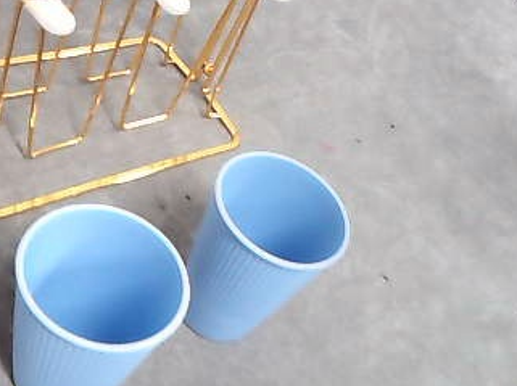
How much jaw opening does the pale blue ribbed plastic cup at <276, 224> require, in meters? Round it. 0.07 meters
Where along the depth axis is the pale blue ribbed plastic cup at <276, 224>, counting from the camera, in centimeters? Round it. 46 centimeters
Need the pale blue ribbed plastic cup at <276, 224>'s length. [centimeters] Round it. 12 centimeters
